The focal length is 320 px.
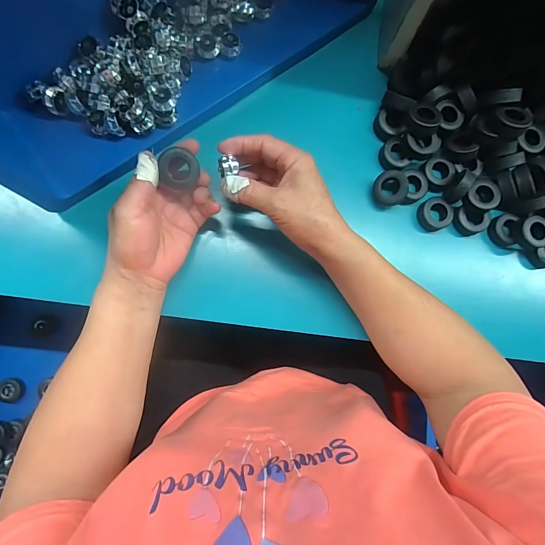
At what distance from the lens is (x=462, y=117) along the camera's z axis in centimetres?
37.6

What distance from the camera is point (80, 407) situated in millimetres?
271

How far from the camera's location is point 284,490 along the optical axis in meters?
0.216

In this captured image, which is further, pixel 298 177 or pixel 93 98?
pixel 93 98

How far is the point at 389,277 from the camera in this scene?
28.8 centimetres

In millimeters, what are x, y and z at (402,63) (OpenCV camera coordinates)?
(156, -250, 388)

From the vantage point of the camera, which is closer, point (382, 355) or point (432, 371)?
point (432, 371)

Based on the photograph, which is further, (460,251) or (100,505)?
(460,251)

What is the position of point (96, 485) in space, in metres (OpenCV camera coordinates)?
(-0.148, 0.179, 0.270)

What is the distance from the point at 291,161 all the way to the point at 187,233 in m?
0.124

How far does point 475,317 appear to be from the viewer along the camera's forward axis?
0.379 metres

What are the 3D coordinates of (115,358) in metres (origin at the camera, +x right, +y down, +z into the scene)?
(-0.138, 0.076, 0.286)

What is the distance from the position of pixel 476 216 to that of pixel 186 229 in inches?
12.82

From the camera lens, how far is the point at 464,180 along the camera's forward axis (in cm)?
35.7

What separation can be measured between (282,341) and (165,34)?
470 mm

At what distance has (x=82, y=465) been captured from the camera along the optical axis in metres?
0.263

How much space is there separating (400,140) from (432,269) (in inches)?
6.21

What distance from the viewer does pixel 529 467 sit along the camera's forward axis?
208 mm

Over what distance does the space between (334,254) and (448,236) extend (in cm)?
19.1

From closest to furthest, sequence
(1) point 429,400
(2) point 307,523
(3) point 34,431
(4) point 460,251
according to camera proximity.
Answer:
(2) point 307,523, (3) point 34,431, (1) point 429,400, (4) point 460,251

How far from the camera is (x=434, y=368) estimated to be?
29.1 centimetres

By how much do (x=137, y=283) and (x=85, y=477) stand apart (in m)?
0.164

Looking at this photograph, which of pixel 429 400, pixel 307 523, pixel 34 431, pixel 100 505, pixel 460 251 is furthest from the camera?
pixel 460 251
